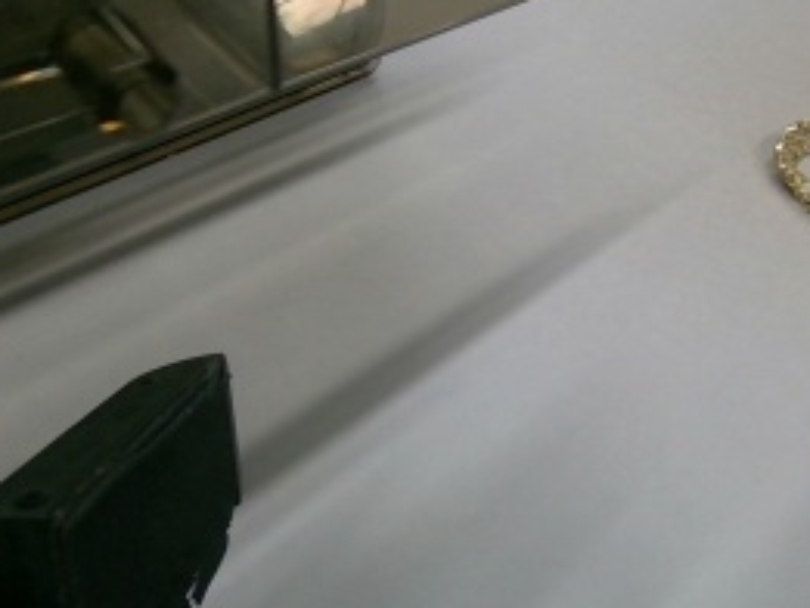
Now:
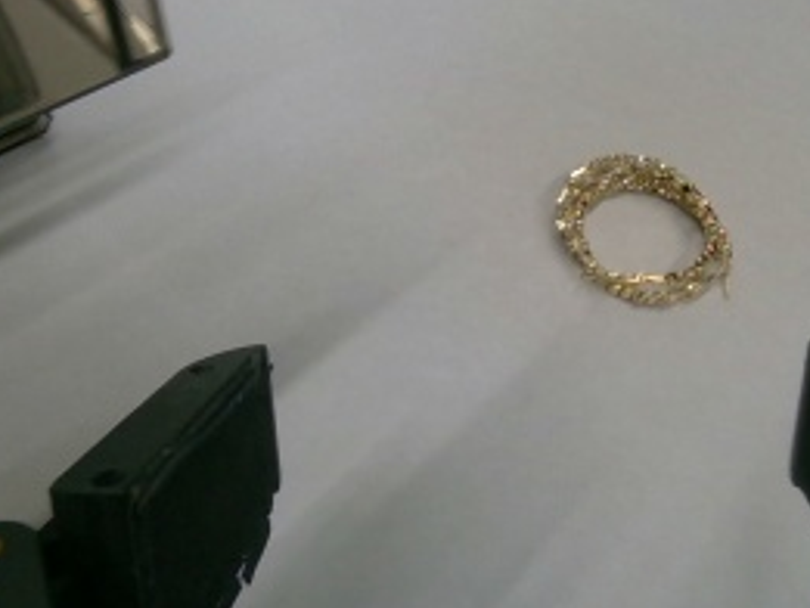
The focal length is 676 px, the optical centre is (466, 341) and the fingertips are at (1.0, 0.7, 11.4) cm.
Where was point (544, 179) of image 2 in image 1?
[757, 135]
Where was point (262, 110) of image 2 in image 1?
[532, 68]
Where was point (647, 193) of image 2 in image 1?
out of view
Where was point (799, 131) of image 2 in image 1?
out of view
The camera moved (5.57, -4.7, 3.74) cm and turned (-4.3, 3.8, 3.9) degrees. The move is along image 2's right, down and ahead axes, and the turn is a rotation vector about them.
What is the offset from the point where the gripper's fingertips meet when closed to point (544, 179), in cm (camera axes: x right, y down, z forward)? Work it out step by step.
In image 1: (757, 135)
Lens distortion: small
Without the rotation = (757, 135) rotated by (4.3, -3.8, -3.9) degrees = (696, 66)
Disparity in x = 696 − 544 = 152 px
Pixels from centre = 696 − 466 = 230 px
Depth = (focal length × move right − pixels from centre × move ahead) ÷ disparity = (676 × 5.57 − 230 × 3.74) ÷ 152 = (3765.32 − 860.2) ÷ 152 = 2905.12 ÷ 152 = 19.1 cm
Right of the camera = (x − centre x) × depth ÷ focal length = (544 − 466) × 19.1 ÷ 676 = 2.2 cm
Down from the camera = (y − centre y) × depth ÷ focal length = (179 − 341) × 19.1 ÷ 676 = -4.6 cm
Offset = (right, down, depth) − fingertips = (2.2, -4.6, 19.1) − (1.0, 0.7, 11.4) = (1.2, -5.3, 7.7) cm
Between the fingers? no
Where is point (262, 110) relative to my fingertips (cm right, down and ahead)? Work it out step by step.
In image 1: (532, 68)
Lens distortion: small
Without the rotation = (532, 68) rotated by (4.3, -3.8, -3.9) degrees = (467, 6)
Disparity in x = 467 − 262 = 205 px
Pixels from centre = 467 − 466 = 1 px
Depth = (focal length × move right − pixels from centre × move ahead) ÷ disparity = (676 × 5.57 − 1 × 3.74) ÷ 205 = (3765.32 − 3.74) ÷ 205 = 3761.58 ÷ 205 = 18.3 cm
Right of the camera = (x − centre x) × depth ÷ focal length = (262 − 466) × 18.3 ÷ 676 = -5.5 cm
Down from the camera = (y − centre y) × depth ÷ focal length = (110 − 341) × 18.3 ÷ 676 = -6.3 cm
Offset = (right, down, depth) − fingertips = (-5.5, -6.3, 18.3) − (1.0, 0.7, 11.4) = (-6.5, -7.0, 6.9) cm
Between the fingers? no
